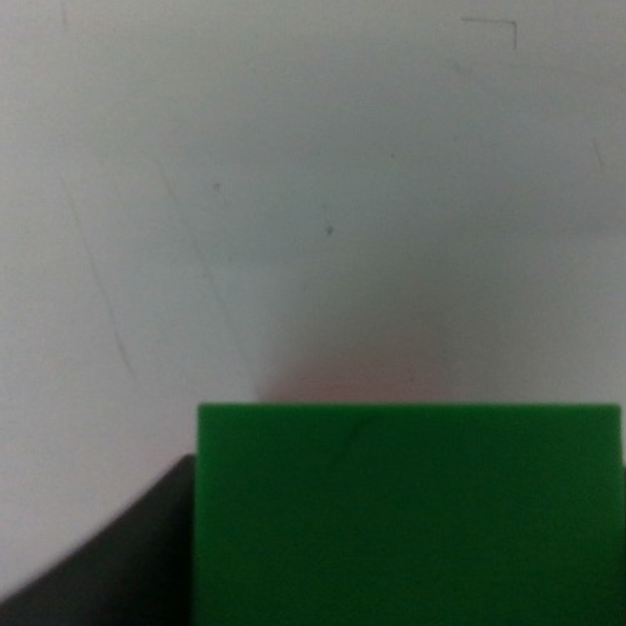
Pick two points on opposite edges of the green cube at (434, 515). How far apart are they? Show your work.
Physical size ≈ 5.2 cm
Edge pixels: (195, 515), (625, 515)
Size in the image = 625 − 195 = 430 px
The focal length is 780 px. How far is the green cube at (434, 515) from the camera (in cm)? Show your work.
Distance from the camera = focal length × physical size ÷ size in the image = 780 × 5.2 ÷ 430 = 9.4 cm
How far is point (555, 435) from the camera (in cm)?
10.3
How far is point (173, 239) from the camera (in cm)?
18.7
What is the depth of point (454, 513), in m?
0.099
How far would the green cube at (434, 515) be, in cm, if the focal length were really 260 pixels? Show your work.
Distance from the camera = focal length × physical size ÷ size in the image = 260 × 5.2 ÷ 430 = 3.1 cm
